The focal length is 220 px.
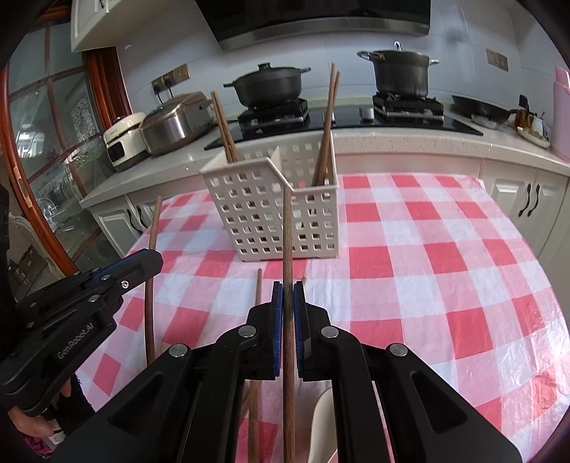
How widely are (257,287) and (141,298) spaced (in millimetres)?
203

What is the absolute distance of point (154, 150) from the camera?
0.719 meters

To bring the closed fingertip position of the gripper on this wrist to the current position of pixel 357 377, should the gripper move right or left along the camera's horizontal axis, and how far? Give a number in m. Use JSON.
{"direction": "right", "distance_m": 0.021}

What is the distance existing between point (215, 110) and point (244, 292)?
25.9cm

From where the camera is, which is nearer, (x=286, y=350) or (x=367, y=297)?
(x=286, y=350)

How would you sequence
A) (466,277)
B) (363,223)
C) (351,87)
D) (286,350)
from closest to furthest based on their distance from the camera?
(286,350)
(466,277)
(363,223)
(351,87)

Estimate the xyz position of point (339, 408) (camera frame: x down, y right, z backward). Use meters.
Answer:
(0.052, 0.016, -0.049)

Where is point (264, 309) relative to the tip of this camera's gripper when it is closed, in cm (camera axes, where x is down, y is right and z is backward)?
(-0.3, -1.1, 3.4)

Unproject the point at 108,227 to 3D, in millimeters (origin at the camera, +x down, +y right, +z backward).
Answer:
(-36, -840, -790)

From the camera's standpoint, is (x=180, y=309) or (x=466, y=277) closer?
(x=466, y=277)

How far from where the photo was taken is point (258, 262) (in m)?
0.309

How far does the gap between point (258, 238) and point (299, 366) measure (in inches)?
8.65

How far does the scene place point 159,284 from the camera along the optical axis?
310 millimetres

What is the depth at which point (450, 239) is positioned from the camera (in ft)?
0.867

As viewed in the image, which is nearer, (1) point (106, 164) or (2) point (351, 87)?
(2) point (351, 87)

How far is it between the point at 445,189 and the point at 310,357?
46.1 cm

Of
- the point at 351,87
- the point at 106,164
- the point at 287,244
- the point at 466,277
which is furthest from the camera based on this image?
the point at 106,164

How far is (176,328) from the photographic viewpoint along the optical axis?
0.786 feet

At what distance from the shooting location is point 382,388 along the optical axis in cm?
6.2

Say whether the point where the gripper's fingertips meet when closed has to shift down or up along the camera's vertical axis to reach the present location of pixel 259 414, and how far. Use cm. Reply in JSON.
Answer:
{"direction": "down", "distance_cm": 12.5}

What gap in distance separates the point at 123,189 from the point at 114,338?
57.4cm

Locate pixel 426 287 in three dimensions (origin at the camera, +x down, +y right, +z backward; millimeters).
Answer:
(62, 166, -218)

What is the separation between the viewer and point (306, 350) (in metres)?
0.073

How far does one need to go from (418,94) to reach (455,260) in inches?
22.04

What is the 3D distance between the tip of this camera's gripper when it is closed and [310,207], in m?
0.132

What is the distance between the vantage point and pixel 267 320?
0.289 feet

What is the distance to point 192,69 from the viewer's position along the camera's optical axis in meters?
0.802
